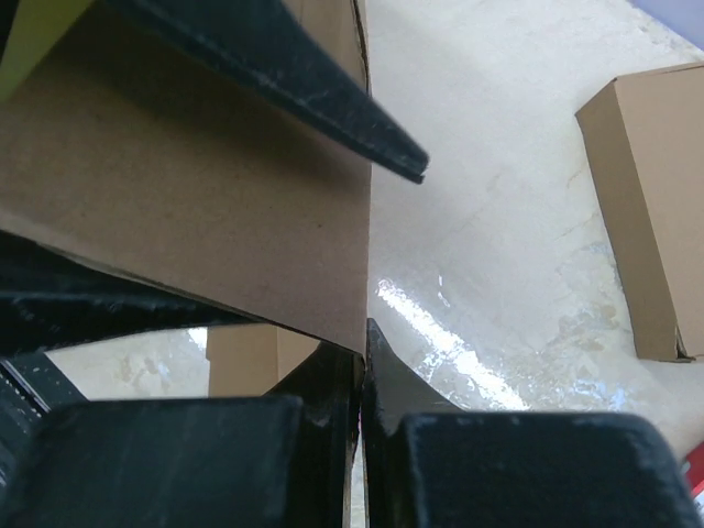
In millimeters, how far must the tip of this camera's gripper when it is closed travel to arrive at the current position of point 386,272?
288

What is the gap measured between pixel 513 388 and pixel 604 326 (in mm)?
109

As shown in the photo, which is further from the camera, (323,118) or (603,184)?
(603,184)

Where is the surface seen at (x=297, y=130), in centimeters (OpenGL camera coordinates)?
(-1.3, 2.8, -8.6)

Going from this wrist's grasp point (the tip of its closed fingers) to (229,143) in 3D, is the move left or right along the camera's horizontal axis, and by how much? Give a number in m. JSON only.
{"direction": "left", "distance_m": 0.022}

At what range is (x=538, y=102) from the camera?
0.46 m

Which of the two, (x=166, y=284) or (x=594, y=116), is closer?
(x=166, y=284)

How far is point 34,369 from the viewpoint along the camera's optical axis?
17.10 inches

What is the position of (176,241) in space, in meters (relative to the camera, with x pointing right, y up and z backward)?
(-0.028, 0.004, -0.065)

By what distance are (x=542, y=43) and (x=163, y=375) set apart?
20.96 inches

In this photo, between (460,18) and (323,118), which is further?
(460,18)

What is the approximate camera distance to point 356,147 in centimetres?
6.9

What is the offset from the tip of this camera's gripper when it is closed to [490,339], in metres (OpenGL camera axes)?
(0.127, -0.049, -0.271)

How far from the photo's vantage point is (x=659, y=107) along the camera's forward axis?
386 mm

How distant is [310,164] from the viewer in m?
0.09

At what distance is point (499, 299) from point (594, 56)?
28.8 centimetres

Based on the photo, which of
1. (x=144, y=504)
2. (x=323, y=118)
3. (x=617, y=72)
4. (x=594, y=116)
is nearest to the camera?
(x=144, y=504)

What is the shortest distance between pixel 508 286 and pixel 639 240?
0.397 feet

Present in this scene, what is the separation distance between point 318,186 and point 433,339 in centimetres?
35.5

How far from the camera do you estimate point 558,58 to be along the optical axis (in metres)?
0.47

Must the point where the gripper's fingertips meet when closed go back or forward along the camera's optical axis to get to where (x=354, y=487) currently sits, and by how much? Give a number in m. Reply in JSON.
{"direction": "back", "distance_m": 0.051}

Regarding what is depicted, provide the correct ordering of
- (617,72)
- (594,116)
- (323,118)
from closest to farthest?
(323,118) < (594,116) < (617,72)

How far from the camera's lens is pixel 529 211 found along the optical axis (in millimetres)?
439

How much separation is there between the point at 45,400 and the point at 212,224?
0.48 metres

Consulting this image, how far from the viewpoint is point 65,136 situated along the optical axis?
53 mm

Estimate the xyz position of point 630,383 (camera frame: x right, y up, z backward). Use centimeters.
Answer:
(25.8, -10.7, -40.8)

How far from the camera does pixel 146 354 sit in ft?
1.42
